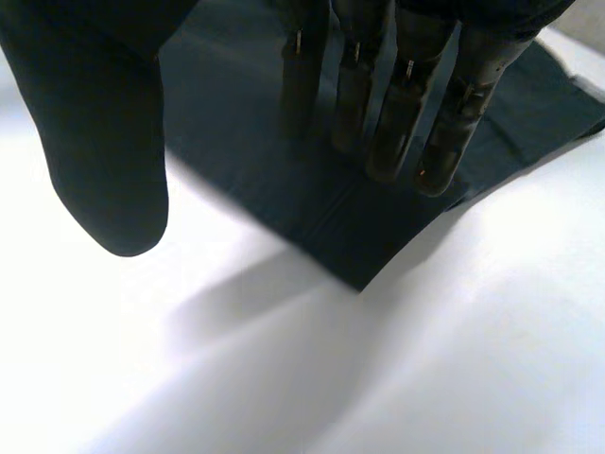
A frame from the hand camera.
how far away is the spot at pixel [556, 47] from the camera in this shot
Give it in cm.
58.6 centimeters
